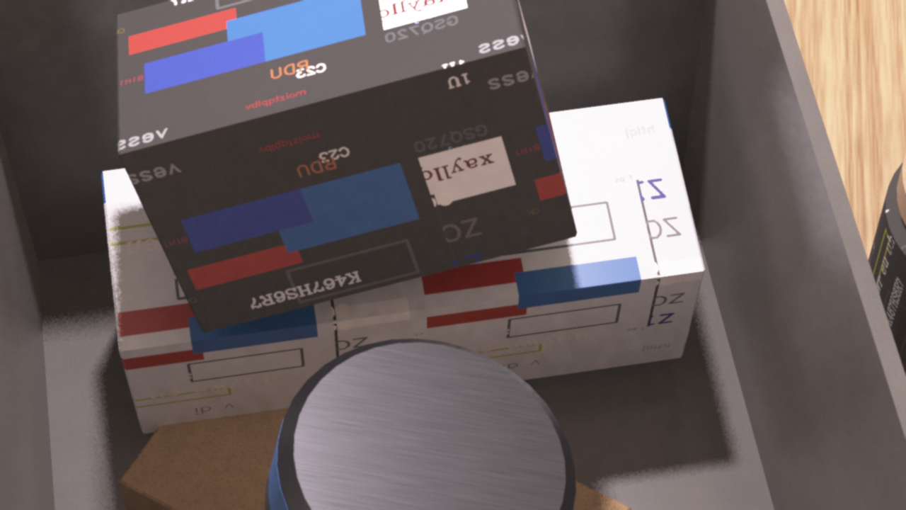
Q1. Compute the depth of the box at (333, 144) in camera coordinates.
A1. About 64.0 cm.

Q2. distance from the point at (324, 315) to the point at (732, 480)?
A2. About 16.5 cm.

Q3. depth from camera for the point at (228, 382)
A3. About 74.2 cm.

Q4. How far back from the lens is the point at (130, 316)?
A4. About 71.3 cm.

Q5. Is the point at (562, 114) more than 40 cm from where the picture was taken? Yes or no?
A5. Yes.

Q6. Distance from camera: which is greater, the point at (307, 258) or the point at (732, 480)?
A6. The point at (732, 480).

